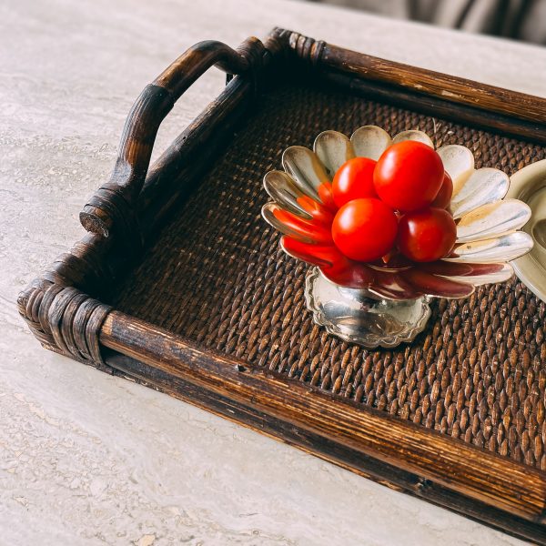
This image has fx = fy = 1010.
- Find which of the red cherry tomato at x=409, y=176 and the bowl pedestal base lies farther from the camera.
- the bowl pedestal base
- How far does the camera sit from the tray handle at x=146, y=130?
- ~0.507 meters
- What's the camera's distance to the silver flower-shaped bowl?
- ~0.456 meters
- Check: the spot at pixel x=512, y=106 nearer than 0.85 meters to camera?
- yep
